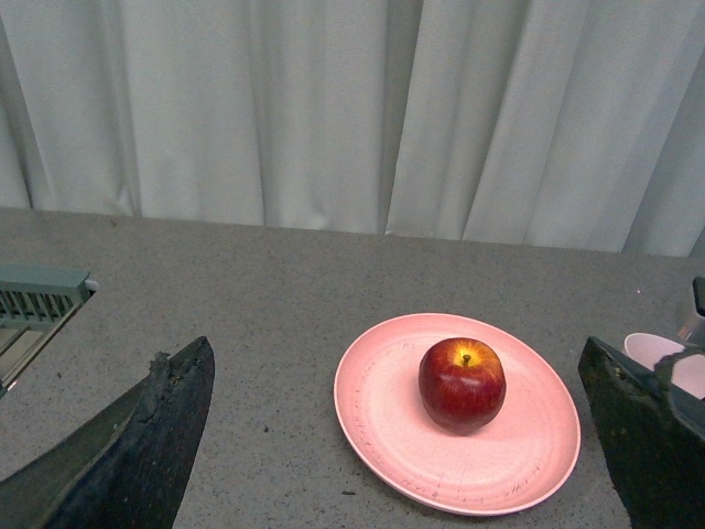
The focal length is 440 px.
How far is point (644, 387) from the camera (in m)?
0.079
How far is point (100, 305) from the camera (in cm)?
54.1
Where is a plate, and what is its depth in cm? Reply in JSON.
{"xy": [500, 468], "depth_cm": 37.6}
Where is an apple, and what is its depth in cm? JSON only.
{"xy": [461, 374], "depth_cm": 37.2}
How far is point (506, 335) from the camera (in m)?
0.487
